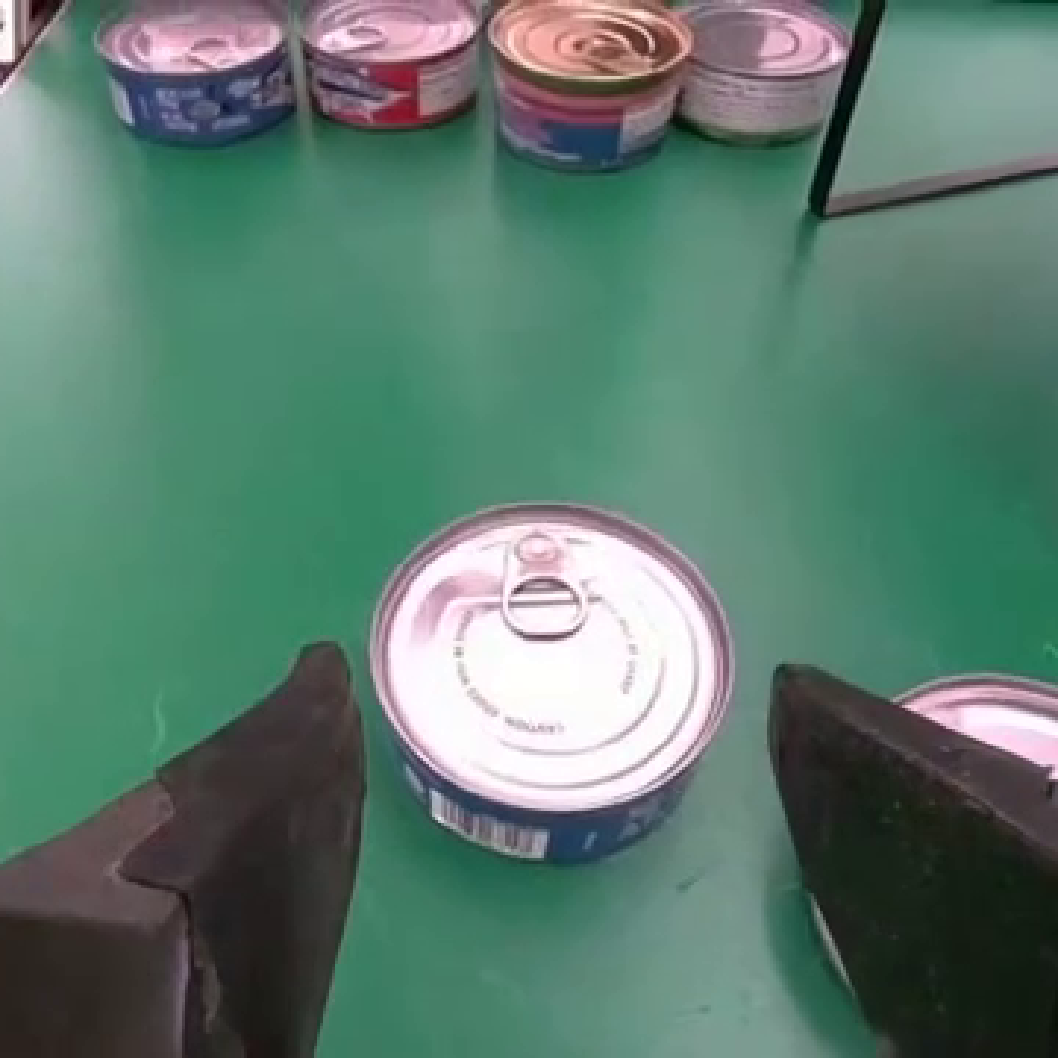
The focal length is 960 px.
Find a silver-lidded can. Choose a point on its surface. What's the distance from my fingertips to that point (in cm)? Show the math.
Where the fingertips would meet: at (578, 699), depth ≈ 10.9 cm
Silver-lidded can: at (548, 674), depth ≈ 22.7 cm
Forward = object depth - fingertip depth = 22.7 - 10.9 = 11.8 cm
Right of the fingertips ≈ 0.4 cm
Down from the fingertips ≈ 1.4 cm
Total distance = √(forward² + right² + down²) = √(11.8² + 0.4² + 1.4²) = 11.9 cm
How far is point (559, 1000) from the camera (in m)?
0.207
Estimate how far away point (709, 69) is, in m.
0.432
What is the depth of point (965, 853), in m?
0.069
